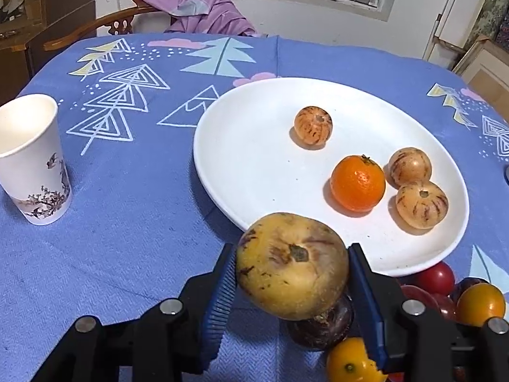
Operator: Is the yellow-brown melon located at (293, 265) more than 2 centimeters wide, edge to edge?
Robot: Yep
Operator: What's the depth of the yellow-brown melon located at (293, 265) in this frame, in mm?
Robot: 101 millimeters
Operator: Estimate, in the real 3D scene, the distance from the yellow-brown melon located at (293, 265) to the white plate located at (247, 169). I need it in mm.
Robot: 160 millimeters
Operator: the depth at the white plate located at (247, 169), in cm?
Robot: 25.2 centimeters
